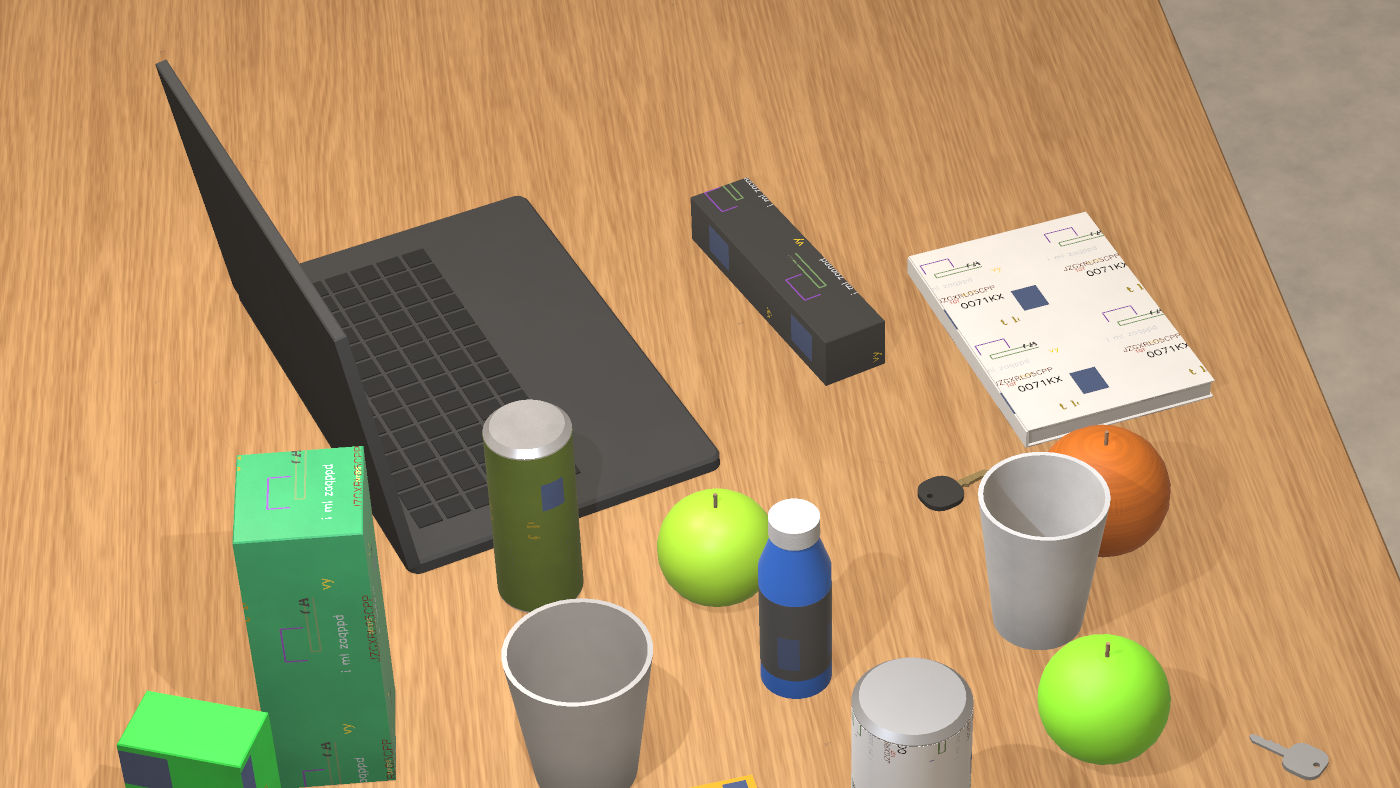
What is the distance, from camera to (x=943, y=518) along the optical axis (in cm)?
201.7

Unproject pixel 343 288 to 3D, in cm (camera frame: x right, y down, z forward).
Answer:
(-24.4, -7.2, 219.1)

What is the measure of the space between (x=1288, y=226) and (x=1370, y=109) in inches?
10.24

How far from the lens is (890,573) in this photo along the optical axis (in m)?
1.98

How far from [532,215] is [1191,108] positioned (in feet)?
1.62

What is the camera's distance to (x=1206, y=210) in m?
2.25

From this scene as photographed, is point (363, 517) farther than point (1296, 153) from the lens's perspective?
No

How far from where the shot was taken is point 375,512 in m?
2.01

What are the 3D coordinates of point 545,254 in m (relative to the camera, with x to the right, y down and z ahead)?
(-0.107, -0.096, 2.215)

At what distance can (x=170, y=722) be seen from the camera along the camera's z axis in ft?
5.79

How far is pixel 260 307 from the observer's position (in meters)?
2.11

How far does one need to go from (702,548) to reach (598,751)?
0.17 m

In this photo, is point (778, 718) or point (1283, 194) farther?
point (1283, 194)

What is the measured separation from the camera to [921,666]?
1.75 m

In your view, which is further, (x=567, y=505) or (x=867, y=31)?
(x=867, y=31)

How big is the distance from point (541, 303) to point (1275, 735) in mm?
598

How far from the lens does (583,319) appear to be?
2159 mm
